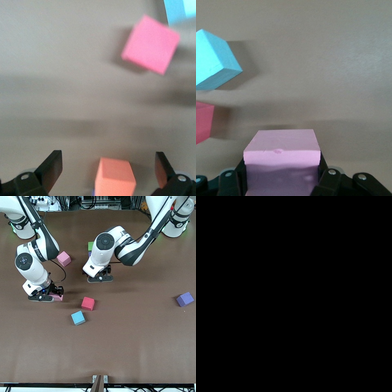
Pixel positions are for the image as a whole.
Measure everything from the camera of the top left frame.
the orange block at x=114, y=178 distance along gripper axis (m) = 0.081
